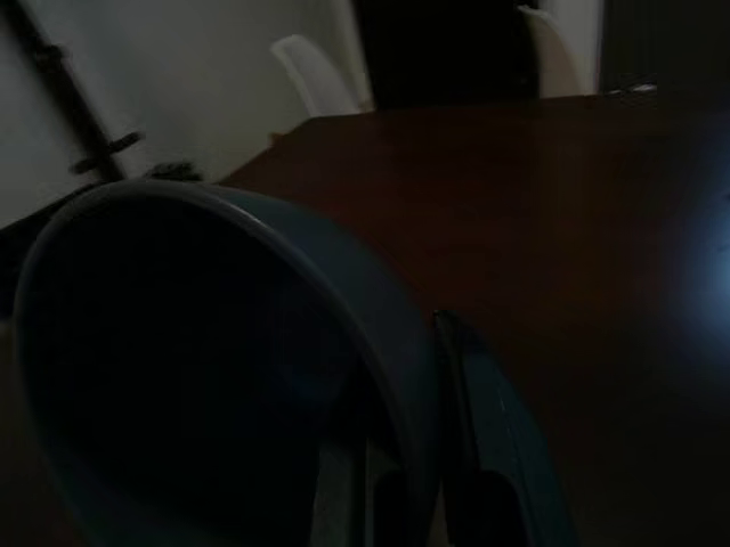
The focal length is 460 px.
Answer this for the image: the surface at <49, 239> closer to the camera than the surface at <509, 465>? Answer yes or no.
No
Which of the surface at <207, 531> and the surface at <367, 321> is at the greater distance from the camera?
The surface at <207, 531>
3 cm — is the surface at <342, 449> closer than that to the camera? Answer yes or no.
No
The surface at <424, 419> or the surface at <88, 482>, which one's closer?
The surface at <424, 419>
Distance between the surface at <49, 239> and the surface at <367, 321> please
6.4 cm
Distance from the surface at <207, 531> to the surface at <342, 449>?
7.4 cm
